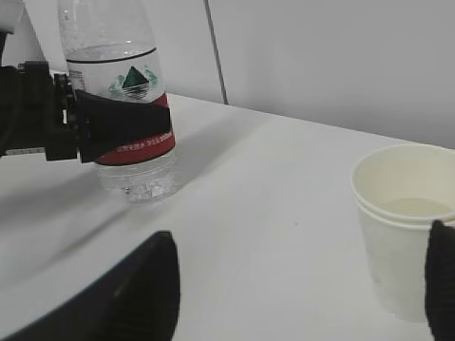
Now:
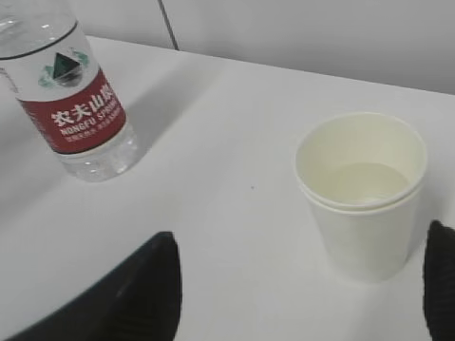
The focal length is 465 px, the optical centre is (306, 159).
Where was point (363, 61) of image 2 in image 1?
[403, 123]
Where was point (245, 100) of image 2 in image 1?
[287, 146]
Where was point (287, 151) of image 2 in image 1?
[326, 190]
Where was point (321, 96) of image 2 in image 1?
[362, 148]
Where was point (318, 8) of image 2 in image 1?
[366, 69]
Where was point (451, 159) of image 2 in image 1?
out of view
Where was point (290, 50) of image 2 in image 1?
[333, 109]
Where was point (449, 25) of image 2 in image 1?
out of view
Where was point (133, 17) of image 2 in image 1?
[189, 71]
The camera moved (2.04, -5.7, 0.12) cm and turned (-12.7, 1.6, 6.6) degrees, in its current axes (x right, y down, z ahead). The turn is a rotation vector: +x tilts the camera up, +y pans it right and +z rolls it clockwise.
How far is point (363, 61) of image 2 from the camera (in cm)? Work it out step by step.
Match in image 1: (403, 123)
Lens distortion: small
Corrected for the turn = (403, 123) rotated by (12.7, -1.6, -6.6) degrees = (383, 6)
Disparity in y = 6 - 61 = -55 px
Pixels from centre = 6 - 159 = -153 px
Depth = (focal length × move down - pixels from centre × move ahead) / disparity = (465 × (-5.7) - (-153) × 0.12) / (-55) = (-2650.5 - (-18.36)) / (-55) = -2632.14 / (-55) = 47.9 cm
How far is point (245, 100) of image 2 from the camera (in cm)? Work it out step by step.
Match in image 1: (287, 146)
Lens distortion: small
Corrected for the turn = (287, 146) rotated by (12.7, -1.6, -6.6) degrees = (266, 44)
Disparity in y = 44 - 100 = -56 px
Pixels from centre = 44 - 159 = -115 px
Depth = (focal length × move down - pixels from centre × move ahead) / disparity = (465 × (-5.7) - (-115) × 0.12) / (-56) = (-2650.5 - (-13.8)) / (-56) = -2636.7 / (-56) = 47.1 cm
